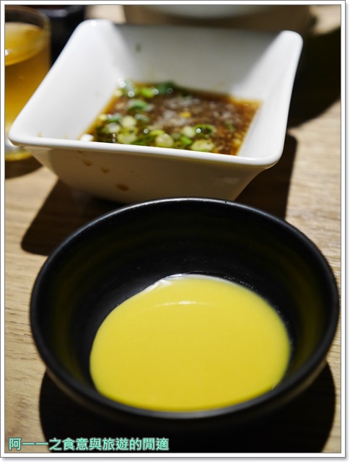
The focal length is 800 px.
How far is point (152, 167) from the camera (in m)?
0.411
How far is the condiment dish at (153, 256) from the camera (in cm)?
34.0
